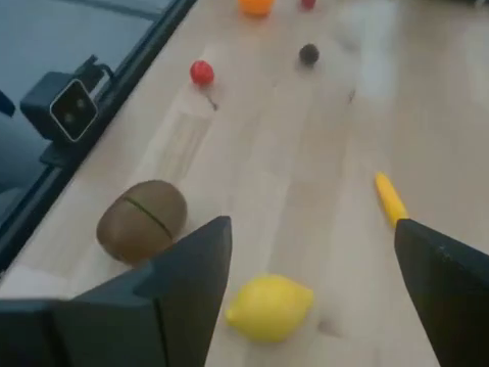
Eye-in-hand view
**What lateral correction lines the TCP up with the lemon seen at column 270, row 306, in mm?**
left by 21

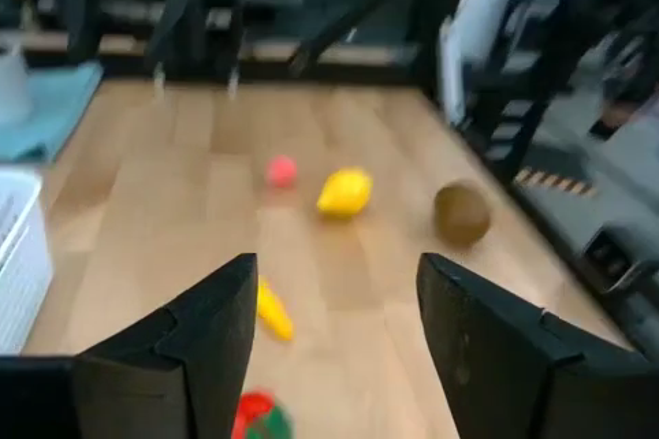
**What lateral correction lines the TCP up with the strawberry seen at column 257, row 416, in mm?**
left by 32

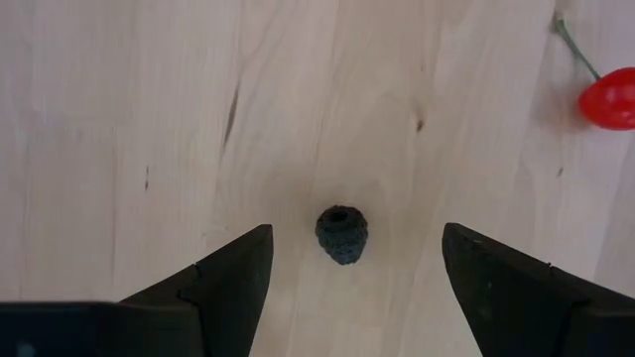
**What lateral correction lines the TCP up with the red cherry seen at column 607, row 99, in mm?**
right by 107

